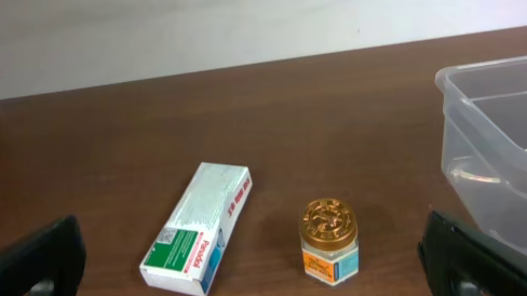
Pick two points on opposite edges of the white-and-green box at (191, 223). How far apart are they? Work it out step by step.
Real size ≈ 5.3 cm
Endpoints: (170, 215), (229, 239)
Apparent size = √((229 - 170)² + (239 - 215)²) = 64 px
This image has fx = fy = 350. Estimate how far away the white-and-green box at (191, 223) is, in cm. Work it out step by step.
Distance from the camera = focal length × real size / apparent size = 350 × 5.3 / 64 = 29.0 cm
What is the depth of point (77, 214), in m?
0.360
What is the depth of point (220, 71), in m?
0.617
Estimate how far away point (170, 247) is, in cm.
26.5
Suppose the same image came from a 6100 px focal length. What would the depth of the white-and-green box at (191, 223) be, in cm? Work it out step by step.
Distance from the camera = focal length × real size / apparent size = 6100 × 5.3 / 64 = 505.2 cm
